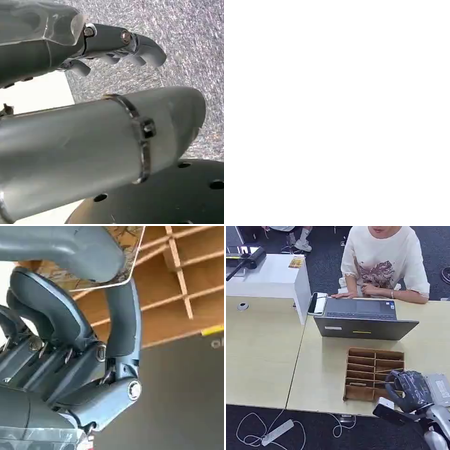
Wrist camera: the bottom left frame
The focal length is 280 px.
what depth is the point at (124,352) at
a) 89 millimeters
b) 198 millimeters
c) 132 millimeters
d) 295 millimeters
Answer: c)
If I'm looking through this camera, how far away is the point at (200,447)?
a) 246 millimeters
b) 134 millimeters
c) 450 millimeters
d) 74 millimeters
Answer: a)
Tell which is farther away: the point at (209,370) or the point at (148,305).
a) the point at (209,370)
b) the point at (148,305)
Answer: a)
